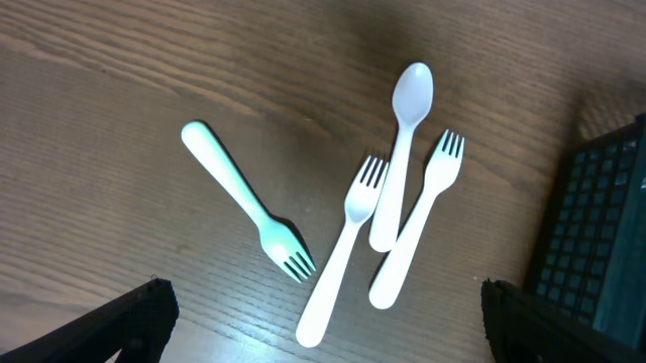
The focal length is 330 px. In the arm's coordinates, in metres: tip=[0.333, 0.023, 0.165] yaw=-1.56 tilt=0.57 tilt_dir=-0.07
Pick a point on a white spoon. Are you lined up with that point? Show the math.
White spoon: pixel (414, 89)
Spot straight below the gripper: (311, 247)
Offset right in the picture ≈ 0.083 m
Offset up in the picture ≈ 0.130 m
Picture right, in the arm's axes = (cos(yaw), sin(yaw)) = (cos(-1.56), sin(-1.56)) = (0.011, -1.000)
Picture up, in the arm's axes = (-sin(yaw), cos(yaw)) = (1.000, 0.011)
Move = offset right · picture right + offset up · picture up = 0.083 · (0.011, -1.000) + 0.130 · (1.000, 0.011) = (0.131, -0.082) m
Target = tip + move = (0.333, 0.023) + (0.131, -0.082) = (0.464, -0.059) m
Distance to move = √(0.131² + (-0.082)²) = 0.155 m
Lined up (within 0.02 m)? 0.155 ≥ 0.02, so no
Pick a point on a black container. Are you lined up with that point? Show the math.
Black container: pixel (586, 273)
Spot straight below the gripper: (311, 247)
Offset right in the picture ≈ 0.180 m
Offset up in the picture ≈ -0.011 m
Picture right, in the arm's axes = (cos(yaw), sin(yaw)) = (cos(-1.56), sin(-1.56)) = (0.011, -1.000)
Picture up, in the arm's axes = (-sin(yaw), cos(yaw)) = (1.000, 0.011)
Move = offset right · picture right + offset up · picture up = 0.180 · (0.011, -1.000) + (-0.011) · (1.000, 0.011) = (-0.009, -0.180) m
Target = tip + move = (0.333, 0.023) + (-0.009, -0.180) = (0.324, -0.157) m
Distance to move = √((-0.009)² + (-0.180)²) = 0.180 m
Lined up (within 0.02 m)? 0.180 ≥ 0.02, so no
